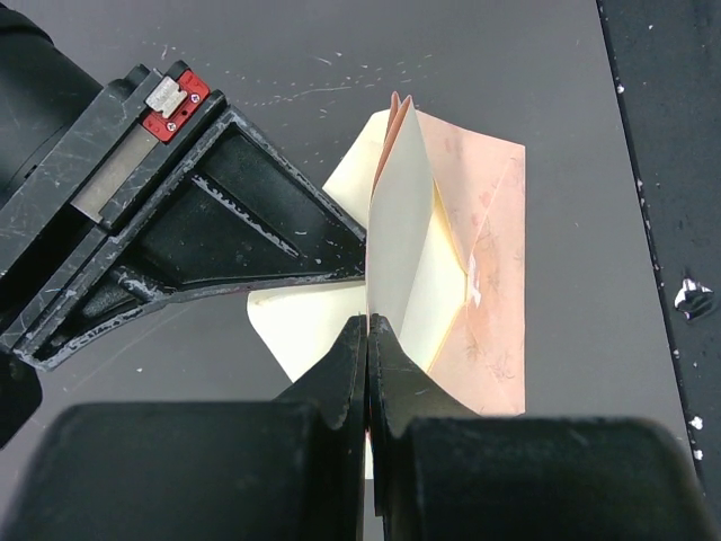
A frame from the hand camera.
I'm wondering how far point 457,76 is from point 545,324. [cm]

Somewhere around 16.2 cm.

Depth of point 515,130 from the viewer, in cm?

I'd say 26.4 cm.

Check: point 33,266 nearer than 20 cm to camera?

yes

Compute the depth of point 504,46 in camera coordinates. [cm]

26.4 cm or so.

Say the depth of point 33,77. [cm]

Depth: 11.9 cm.

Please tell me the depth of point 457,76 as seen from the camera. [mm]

The depth is 275 mm.

